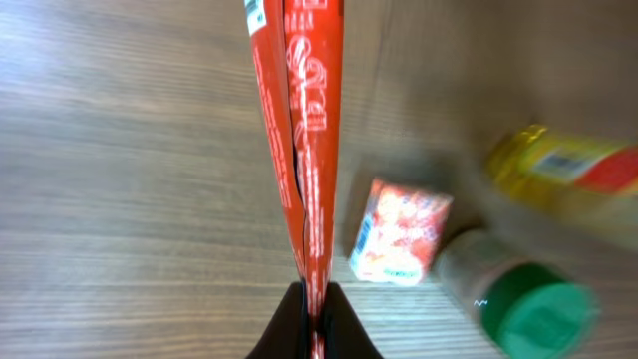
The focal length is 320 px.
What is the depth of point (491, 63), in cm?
24.9
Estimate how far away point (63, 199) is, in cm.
21.3
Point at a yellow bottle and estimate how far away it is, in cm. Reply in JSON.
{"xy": [563, 174], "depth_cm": 21.1}
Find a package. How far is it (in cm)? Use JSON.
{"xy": [406, 210], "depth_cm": 23.3}
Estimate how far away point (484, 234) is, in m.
0.269
